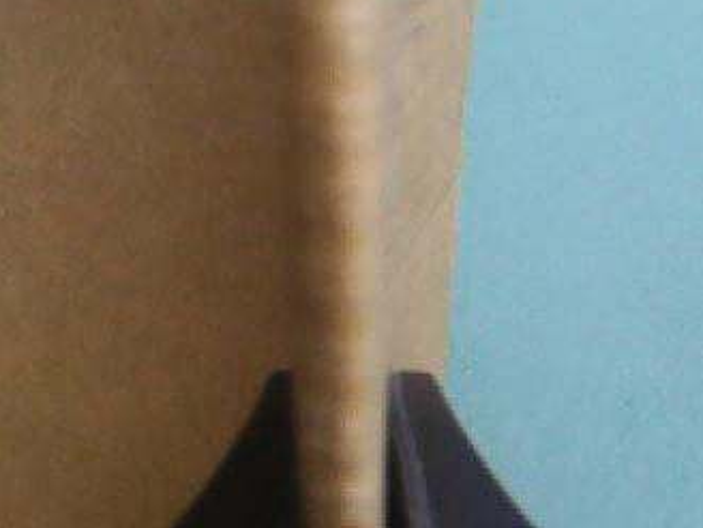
Measured point to point, the cover at (x=63, y=136) and the spot at pixel (x=564, y=114) are 0.257 m apart.
Between the spot at pixel (x=564, y=114) and the cover at (x=63, y=136), the nearer to the camera turns out to be the cover at (x=63, y=136).
The picture puts the spot at pixel (x=86, y=183) at a depth of 0.161 m.
Looking through the camera, the spot at pixel (x=554, y=181) is about 0.376 m away.
Between the spot at pixel (x=9, y=280) and the spot at pixel (x=693, y=511), the lens is nearest to the spot at pixel (x=9, y=280).
From the spot at pixel (x=86, y=183) to the spot at pixel (x=680, y=192) it is 0.265 m.
The camera's distance to the spot at pixel (x=601, y=71) comes out to 0.388 m.
Relative to the camera, the spot at pixel (x=680, y=192) sits at a depth of 0.375 m.
